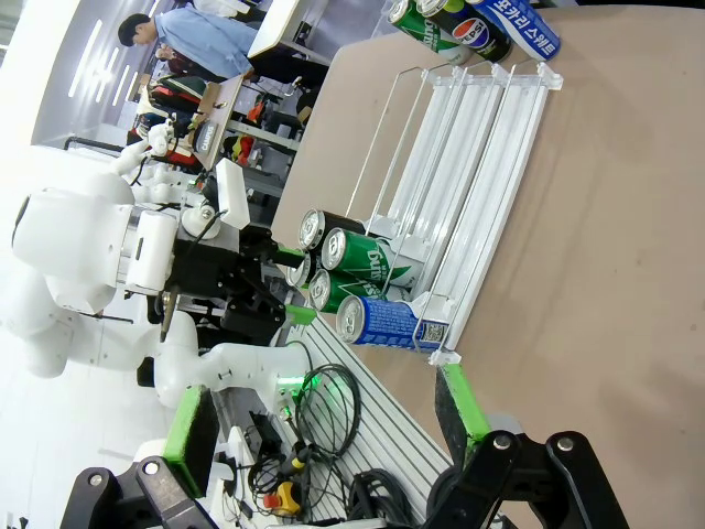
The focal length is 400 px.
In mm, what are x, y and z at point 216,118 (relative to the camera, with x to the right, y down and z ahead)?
(-851, -964, 2254)

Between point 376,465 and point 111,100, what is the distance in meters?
5.528

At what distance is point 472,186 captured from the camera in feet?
1.631

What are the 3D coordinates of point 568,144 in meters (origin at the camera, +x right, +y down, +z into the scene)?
(0.241, -0.144, 0.386)

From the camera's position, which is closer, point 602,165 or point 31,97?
point 602,165

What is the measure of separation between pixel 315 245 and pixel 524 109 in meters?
0.323

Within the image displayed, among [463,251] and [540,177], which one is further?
[463,251]

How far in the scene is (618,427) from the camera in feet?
0.951

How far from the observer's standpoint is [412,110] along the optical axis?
2.091 feet

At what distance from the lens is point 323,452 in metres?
0.890

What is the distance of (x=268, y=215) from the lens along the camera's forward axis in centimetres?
294.5

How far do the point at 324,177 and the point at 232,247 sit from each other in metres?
0.511

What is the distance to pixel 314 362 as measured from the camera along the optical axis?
102.3 centimetres

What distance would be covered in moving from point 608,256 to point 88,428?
6.559ft

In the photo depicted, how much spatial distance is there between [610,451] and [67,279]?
544 millimetres

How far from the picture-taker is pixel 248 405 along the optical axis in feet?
4.307

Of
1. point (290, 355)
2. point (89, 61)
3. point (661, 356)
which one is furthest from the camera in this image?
point (89, 61)

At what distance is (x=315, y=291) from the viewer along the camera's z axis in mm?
498

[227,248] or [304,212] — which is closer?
[227,248]

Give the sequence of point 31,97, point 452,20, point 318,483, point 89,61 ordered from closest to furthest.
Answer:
point 452,20
point 318,483
point 31,97
point 89,61

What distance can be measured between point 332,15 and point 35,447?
4.124m

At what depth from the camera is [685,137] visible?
26.9cm

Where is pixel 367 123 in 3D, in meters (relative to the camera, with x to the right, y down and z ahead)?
(0.027, -0.297, 0.753)
